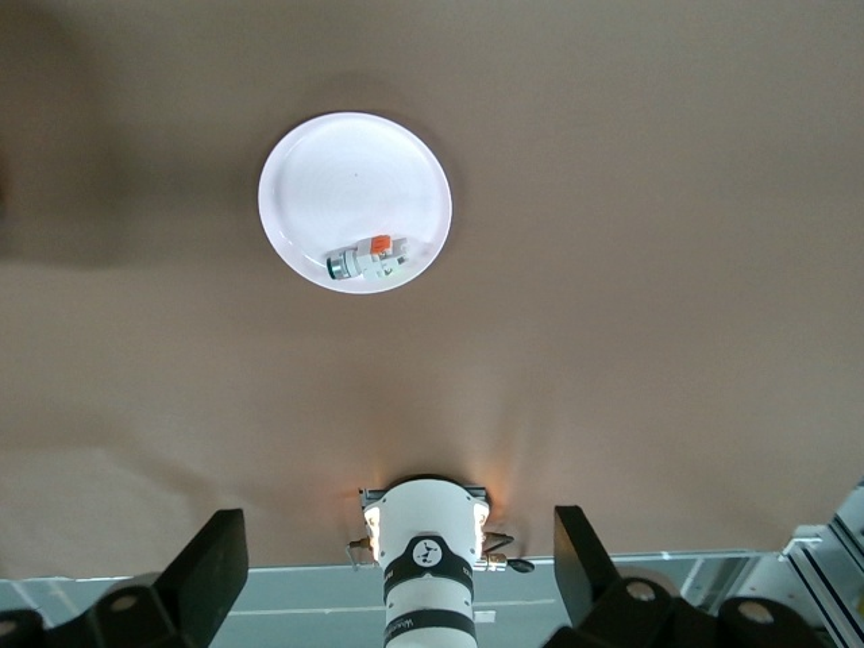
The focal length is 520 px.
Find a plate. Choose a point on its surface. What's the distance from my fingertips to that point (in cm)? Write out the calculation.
Where the fingertips would meet: pixel (400, 516), depth ≈ 16.4 cm
Plate: pixel (348, 178), depth ≈ 50.1 cm
Ahead = object depth − fingertip depth = 50.1 − 16.4 = 33.7 cm
Right of the fingertips ≈ -7.2 cm
Down from the fingertips ≈ -20.1 cm
Distance = √(ahead² + right² + down²) = √(33.7² + (-7.2)² + (-20.1)²) = 39.9 cm
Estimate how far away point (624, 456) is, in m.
0.75
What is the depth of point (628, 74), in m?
0.46
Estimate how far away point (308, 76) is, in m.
0.45
